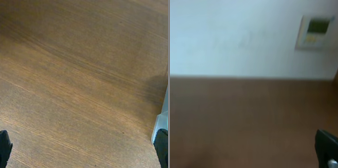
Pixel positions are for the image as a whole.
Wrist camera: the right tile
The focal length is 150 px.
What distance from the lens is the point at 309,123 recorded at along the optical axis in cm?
42.6

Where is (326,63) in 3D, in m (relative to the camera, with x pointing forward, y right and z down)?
(0.712, 0.316, -0.092)

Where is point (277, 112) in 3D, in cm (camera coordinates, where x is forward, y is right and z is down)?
(45.1, 6.8, 8.3)

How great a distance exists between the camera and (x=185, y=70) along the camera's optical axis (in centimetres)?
58.0

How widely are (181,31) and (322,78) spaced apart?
64.3 cm

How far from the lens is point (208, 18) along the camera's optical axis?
52.2 centimetres

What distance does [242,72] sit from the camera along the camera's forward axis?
641 millimetres

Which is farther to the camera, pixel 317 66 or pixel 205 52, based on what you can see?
pixel 317 66

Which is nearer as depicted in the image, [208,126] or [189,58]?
[208,126]

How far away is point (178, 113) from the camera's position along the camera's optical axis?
0.381 meters

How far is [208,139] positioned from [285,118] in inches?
8.44

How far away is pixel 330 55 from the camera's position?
0.699 meters

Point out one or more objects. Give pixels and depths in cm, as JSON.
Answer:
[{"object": "white wall", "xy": [227, 32], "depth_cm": 55.6}, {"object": "small panel", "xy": [315, 31], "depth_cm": 63.3}]

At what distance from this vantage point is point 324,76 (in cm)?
74.3

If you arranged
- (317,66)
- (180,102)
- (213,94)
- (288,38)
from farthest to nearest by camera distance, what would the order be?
(317,66)
(288,38)
(213,94)
(180,102)

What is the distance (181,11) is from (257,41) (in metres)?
0.296

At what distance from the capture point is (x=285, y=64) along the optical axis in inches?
26.39

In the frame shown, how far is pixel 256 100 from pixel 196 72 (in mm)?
280
